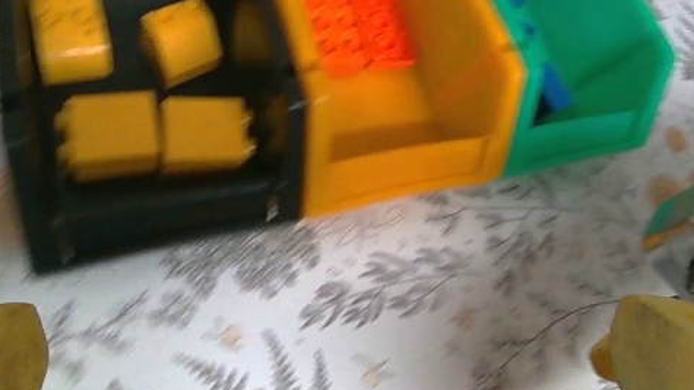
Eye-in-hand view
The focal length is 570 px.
Would the yellow-orange lego at (66, 8) be on the right or left hand side of a person facing the camera head-on?
right

If the gripper and the yellow-orange lego at (66, 8) were listed in the camera's left-to-right order, would the yellow-orange lego at (66, 8) come first?
yes

In a y-up frame laid over the photo, is the y component of the offset vector from the yellow brick at (205, 130) toward the yellow-orange lego at (66, 8) positive or negative?
positive

Scanning the photo from its left edge to its right, does the centre come before or after the green container at (585, 22)?
before

